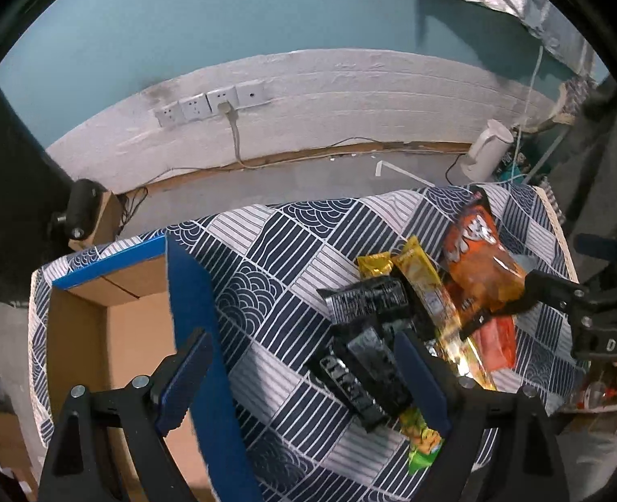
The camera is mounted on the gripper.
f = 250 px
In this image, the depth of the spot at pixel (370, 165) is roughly 858 millimeters.
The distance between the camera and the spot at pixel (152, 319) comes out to 286 millimeters.
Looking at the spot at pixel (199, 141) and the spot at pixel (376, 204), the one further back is the spot at pixel (199, 141).
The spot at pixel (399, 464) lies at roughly 196 millimeters from the camera.
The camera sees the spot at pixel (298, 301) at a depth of 278 millimeters.
